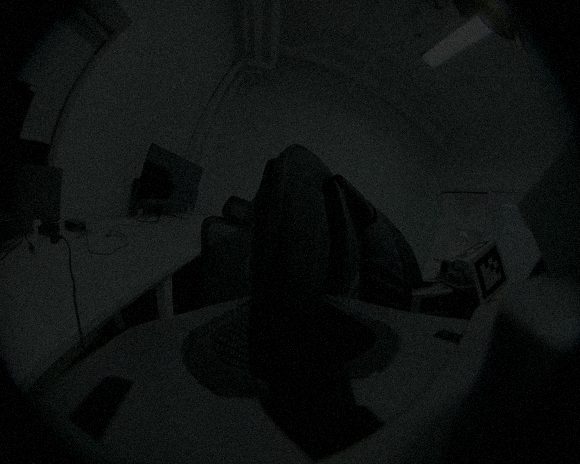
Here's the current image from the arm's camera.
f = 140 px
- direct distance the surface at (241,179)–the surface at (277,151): 0.6 m
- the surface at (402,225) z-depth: 2.2 m
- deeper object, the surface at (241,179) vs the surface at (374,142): The surface at (374,142)
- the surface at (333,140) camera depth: 1.8 m
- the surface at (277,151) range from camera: 1.6 m
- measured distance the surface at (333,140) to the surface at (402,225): 2.0 m
